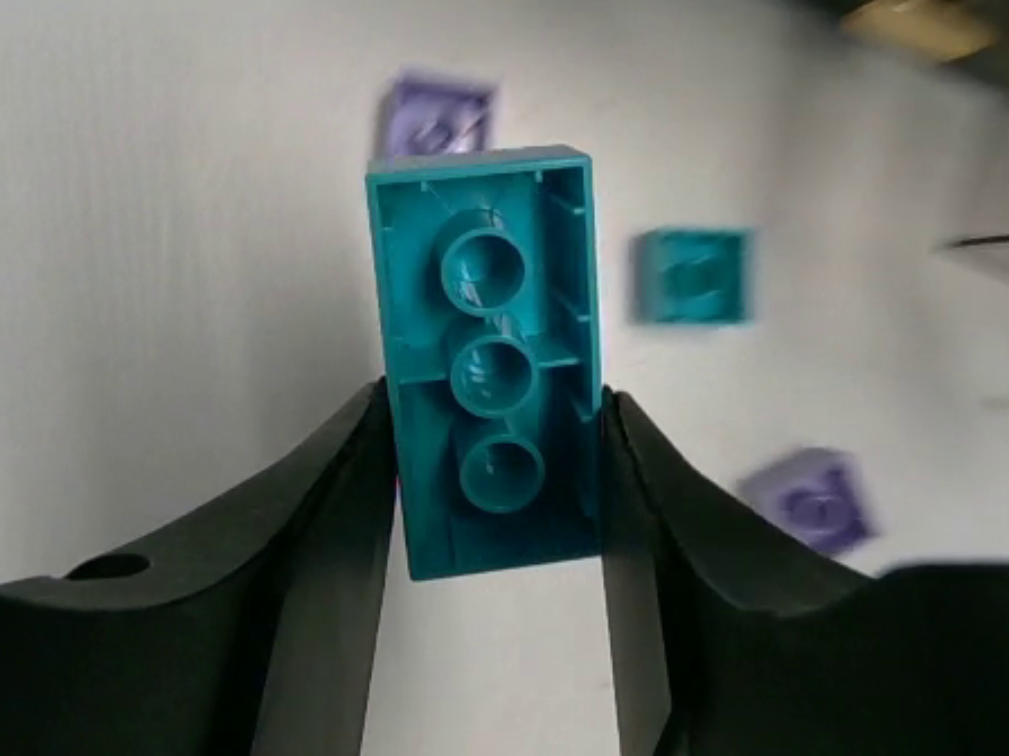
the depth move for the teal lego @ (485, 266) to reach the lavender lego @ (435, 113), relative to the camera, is farther
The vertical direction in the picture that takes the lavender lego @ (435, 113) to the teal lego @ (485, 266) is down.
